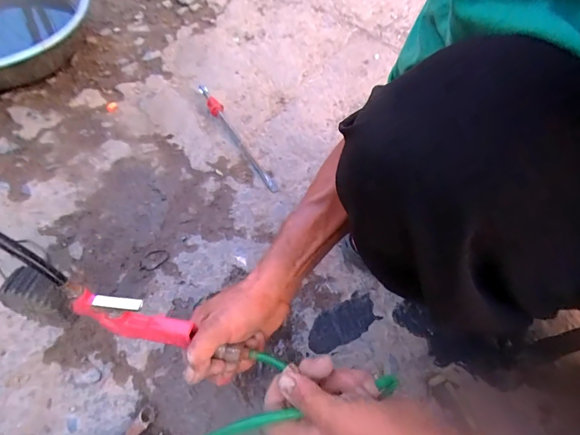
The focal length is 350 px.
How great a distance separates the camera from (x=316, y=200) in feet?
1.22

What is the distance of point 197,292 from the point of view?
1.616 feet

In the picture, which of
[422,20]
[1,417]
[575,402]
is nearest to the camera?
[422,20]

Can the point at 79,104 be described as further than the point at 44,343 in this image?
Yes

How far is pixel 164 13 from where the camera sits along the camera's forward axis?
34.30 inches

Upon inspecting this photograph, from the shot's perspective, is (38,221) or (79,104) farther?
(79,104)

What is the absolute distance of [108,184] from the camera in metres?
0.58

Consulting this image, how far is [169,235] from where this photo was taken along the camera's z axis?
543mm

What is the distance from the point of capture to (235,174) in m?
0.61

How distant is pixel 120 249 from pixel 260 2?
0.73 meters

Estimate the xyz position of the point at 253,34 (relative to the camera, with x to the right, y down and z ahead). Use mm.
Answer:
(-88, -435, 817)

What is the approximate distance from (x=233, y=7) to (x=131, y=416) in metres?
0.91

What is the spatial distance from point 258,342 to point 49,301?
7.87 inches

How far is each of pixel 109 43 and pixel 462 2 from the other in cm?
81.4

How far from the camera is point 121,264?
0.51 metres

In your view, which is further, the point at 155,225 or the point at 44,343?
the point at 155,225

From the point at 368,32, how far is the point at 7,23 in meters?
0.89

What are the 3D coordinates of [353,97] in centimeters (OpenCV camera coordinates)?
(13.2, -25.1, 72.6)

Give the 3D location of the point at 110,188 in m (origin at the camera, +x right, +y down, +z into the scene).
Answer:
(-0.304, -0.049, 0.574)

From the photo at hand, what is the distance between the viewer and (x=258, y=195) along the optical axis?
58.8 cm

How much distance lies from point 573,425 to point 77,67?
1.03 meters

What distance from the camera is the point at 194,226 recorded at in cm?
55.4

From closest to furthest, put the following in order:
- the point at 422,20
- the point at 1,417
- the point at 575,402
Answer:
the point at 422,20, the point at 1,417, the point at 575,402
